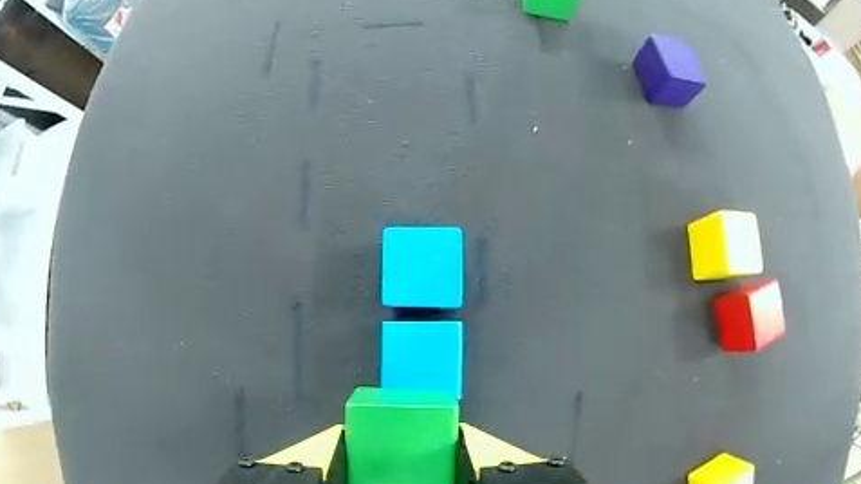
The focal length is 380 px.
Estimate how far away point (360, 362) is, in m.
0.170
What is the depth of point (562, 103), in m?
0.172
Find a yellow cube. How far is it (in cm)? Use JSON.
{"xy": [721, 237], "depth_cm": 13.1}
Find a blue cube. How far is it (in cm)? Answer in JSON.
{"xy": [421, 255], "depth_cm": 14.1}
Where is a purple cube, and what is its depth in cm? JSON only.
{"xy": [668, 69], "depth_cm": 13.7}
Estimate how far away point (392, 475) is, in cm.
9.6
